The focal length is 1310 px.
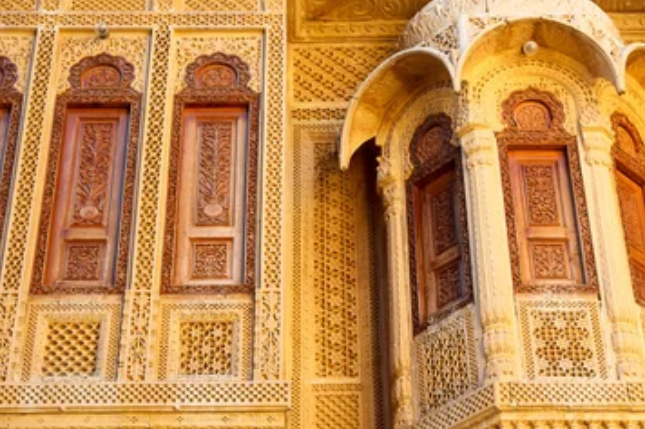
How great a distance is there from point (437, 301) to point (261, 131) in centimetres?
137

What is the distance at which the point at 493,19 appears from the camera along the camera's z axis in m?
7.69

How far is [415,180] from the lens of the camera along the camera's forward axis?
7.73 meters

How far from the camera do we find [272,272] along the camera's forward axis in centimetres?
677

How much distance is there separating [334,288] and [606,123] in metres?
1.85

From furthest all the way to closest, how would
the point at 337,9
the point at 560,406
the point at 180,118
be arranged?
1. the point at 337,9
2. the point at 180,118
3. the point at 560,406

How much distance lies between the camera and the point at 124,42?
25.7ft

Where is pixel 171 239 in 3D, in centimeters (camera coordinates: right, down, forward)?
(-81, 14, 697)

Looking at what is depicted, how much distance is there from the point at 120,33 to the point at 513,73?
236cm

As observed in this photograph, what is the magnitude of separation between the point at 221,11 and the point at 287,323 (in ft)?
7.02

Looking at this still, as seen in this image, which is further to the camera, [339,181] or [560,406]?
[339,181]

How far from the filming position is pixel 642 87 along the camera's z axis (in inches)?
314

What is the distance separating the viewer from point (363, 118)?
803 centimetres

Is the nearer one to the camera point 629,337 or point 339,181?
point 629,337

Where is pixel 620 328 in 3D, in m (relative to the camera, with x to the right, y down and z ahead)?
(1.52, 0.58, 6.67)

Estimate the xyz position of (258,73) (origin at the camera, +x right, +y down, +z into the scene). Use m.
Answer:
(-0.38, -0.83, 7.65)

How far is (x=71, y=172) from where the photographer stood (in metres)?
7.30

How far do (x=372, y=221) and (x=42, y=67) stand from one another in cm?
220

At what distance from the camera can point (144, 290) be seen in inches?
264

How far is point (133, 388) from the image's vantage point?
630cm

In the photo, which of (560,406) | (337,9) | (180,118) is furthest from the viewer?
(337,9)

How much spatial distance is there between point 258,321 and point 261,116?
1.39 metres
